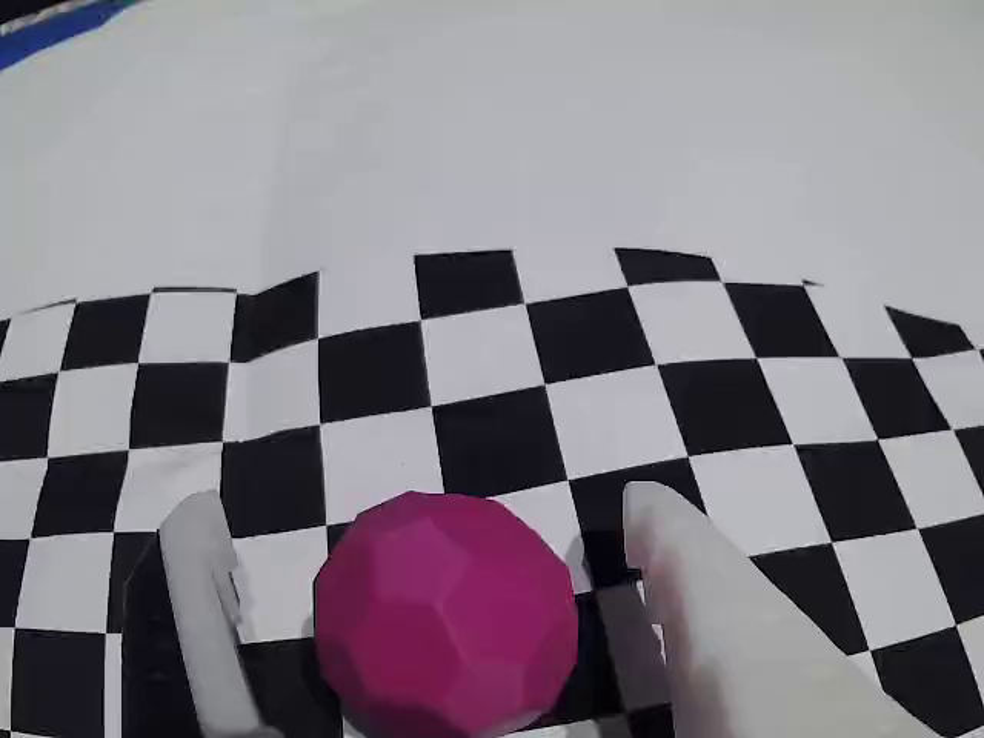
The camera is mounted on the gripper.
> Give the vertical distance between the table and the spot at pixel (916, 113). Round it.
0 inches
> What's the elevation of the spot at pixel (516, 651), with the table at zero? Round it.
1 inch
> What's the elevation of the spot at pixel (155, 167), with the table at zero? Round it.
0 inches
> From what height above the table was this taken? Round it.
5 inches
